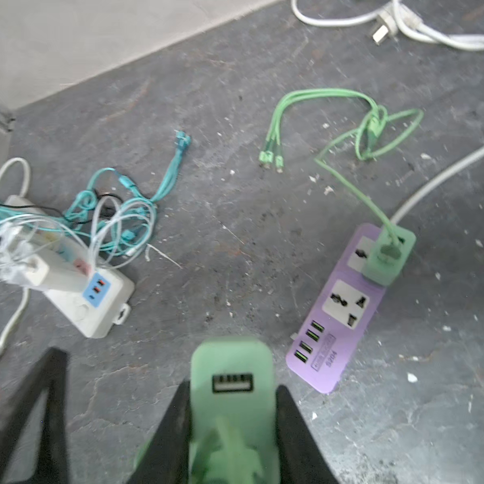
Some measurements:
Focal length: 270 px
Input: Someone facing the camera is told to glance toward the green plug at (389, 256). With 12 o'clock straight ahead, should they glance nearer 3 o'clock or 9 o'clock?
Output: 9 o'clock
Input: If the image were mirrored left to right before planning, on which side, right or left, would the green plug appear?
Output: Left
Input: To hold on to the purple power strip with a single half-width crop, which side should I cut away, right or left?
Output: Left
